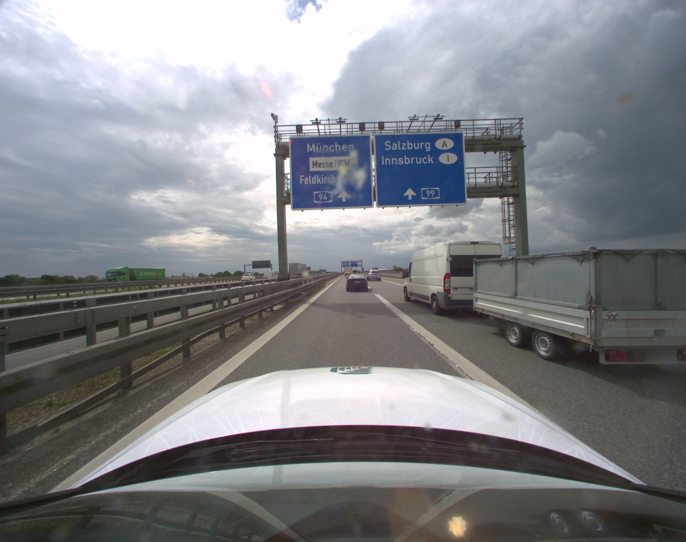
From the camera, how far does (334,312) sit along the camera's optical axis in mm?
9621

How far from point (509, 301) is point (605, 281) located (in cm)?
185

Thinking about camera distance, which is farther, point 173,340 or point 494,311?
point 494,311

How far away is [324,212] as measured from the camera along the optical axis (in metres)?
14.9

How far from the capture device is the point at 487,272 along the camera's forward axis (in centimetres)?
583

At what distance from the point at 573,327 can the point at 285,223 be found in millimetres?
14136

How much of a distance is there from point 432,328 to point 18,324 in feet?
22.9

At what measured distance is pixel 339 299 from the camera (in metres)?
13.7

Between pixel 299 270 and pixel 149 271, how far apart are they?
33.6 metres

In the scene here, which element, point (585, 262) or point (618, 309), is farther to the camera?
point (585, 262)

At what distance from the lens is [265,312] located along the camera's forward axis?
10090 millimetres

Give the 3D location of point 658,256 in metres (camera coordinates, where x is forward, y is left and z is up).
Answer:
(2.91, -3.53, 0.15)

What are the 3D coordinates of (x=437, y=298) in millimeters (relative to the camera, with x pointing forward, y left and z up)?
(8644, -3002, -955)

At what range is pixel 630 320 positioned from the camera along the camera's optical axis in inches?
117

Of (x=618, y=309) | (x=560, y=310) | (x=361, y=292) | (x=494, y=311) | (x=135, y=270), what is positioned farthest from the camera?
(x=135, y=270)

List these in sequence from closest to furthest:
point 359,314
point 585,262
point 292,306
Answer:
point 585,262
point 359,314
point 292,306

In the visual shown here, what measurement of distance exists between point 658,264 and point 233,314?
717 centimetres

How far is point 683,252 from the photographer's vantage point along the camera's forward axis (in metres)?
2.93

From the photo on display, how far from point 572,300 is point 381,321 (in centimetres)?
473

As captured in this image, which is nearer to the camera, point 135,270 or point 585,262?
point 585,262

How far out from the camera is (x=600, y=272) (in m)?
3.32

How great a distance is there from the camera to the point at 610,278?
3.20m

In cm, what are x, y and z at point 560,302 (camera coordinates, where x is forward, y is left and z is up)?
(389, -323, -50)
